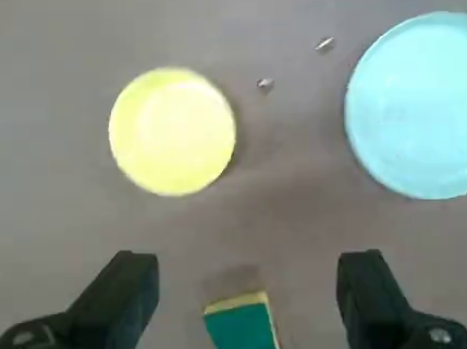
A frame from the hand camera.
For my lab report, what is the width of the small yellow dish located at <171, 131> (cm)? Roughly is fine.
Around 12 cm
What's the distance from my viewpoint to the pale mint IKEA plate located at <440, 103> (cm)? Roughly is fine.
Around 43 cm
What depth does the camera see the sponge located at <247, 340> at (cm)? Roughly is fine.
Around 44 cm
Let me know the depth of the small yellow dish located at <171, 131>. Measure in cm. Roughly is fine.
Around 43 cm
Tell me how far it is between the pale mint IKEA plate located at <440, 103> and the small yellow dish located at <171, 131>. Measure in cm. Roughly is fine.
Around 28 cm
